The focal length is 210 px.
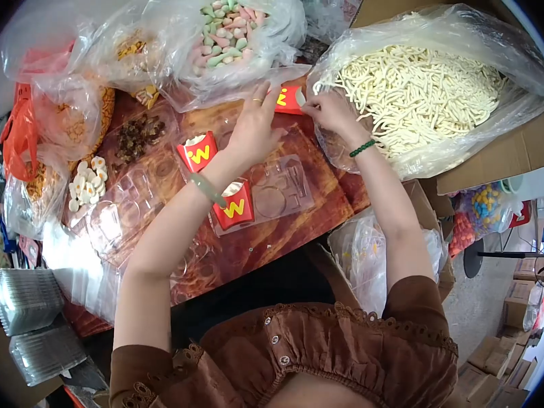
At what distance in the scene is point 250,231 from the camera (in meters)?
0.401

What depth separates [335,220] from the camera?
0.419m

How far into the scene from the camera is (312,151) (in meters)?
0.431

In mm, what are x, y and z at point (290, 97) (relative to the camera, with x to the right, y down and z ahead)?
(41, -233, 412)

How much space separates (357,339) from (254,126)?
0.300 m

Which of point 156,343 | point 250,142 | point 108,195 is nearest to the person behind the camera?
point 156,343

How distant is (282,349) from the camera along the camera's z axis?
0.636 feet

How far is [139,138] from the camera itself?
0.388m

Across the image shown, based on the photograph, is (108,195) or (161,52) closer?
(161,52)

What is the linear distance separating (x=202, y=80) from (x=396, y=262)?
50.1 cm

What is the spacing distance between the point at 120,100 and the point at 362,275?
94.3cm

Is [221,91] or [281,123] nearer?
[221,91]

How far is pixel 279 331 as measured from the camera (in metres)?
0.218

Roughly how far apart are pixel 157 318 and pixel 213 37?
0.611 m

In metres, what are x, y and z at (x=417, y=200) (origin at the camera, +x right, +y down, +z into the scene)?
(0.573, -0.016, 0.676)

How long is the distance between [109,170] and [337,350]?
1.839ft

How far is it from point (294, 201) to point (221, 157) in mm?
173

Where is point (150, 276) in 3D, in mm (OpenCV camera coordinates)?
(-155, 92, 222)

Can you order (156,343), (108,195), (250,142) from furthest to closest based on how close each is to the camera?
(108,195), (250,142), (156,343)

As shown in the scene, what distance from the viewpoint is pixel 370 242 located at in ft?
2.191

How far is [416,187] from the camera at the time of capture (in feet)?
2.175

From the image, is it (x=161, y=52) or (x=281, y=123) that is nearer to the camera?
(x=161, y=52)

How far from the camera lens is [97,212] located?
36.8cm
